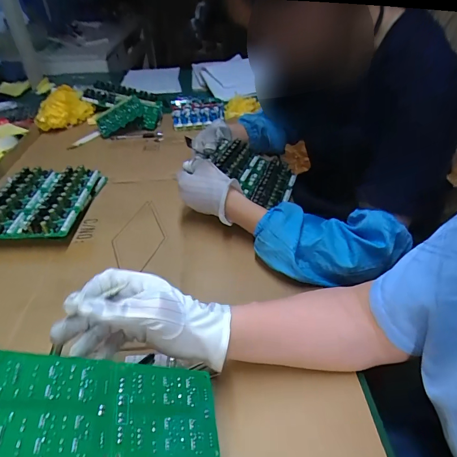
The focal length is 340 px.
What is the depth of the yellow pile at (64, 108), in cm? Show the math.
Endpoints: (78, 92), (40, 130)
Real size ≈ 15.5 cm
Apparent size = √((78 − 40)² + (130 − 92)²) = 54 px
Depth = focal length × real size / apparent size = 340 × 15.5 / 54 = 97.6 cm
